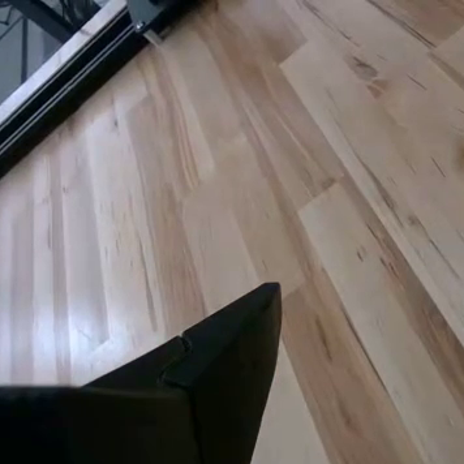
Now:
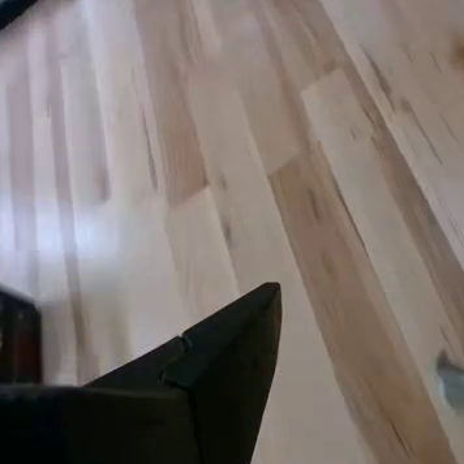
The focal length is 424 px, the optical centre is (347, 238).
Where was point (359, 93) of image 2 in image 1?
[360, 208]
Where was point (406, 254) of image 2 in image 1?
[435, 397]
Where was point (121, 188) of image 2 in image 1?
[118, 326]
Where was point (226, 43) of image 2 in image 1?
[220, 165]
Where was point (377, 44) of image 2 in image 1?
[374, 155]
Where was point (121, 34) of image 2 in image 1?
[120, 163]
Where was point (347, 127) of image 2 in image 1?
[351, 246]
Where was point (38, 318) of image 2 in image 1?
out of view
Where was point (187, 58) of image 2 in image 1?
[182, 182]
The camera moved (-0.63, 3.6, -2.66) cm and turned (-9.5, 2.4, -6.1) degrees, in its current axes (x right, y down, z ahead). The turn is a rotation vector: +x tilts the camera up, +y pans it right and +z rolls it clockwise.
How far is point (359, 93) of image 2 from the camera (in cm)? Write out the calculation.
Match in image 1: (360, 208)
Lens distortion: small
Without the rotation = (360, 208) rotated by (9.5, -2.4, 6.1) degrees = (349, 137)
Disparity in y = 137 - 93 = 44 px
Pixels from centre = 137 - 238 = -101 px
Depth = (focal length * move down - pixels from centre * move ahead) / disparity = (424 * 3.6 - (-101) * (-2.66)) / 44 = (1526.4 - 268.66) / 44 = 1257.74 / 44 = 28.6 cm
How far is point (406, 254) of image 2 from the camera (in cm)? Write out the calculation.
Match in image 1: (435, 397)
Lens distortion: small
Without the rotation = (435, 397) rotated by (9.5, -2.4, 6.1) degrees = (400, 327)
Disparity in y = 327 - 254 = 73 px
Pixels from centre = 327 - 238 = 89 px
Depth = (focal length * move down - pixels from centre * move ahead) / disparity = (424 * 3.6 - 89 * (-2.66)) / 73 = (1526.4 - (-236.74)) / 73 = 1763.14 / 73 = 24.2 cm
